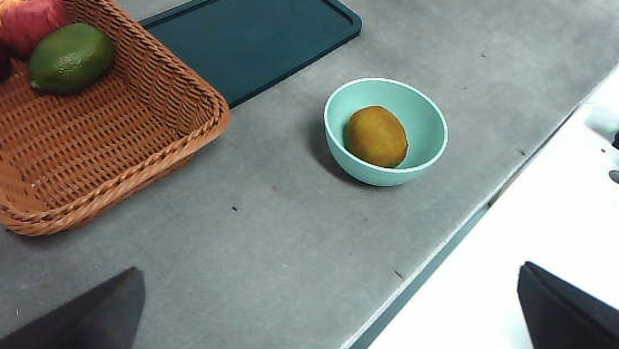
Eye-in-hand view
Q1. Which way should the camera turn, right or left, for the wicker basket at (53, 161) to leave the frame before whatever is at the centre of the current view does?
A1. Right

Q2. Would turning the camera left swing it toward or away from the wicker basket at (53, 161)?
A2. Toward

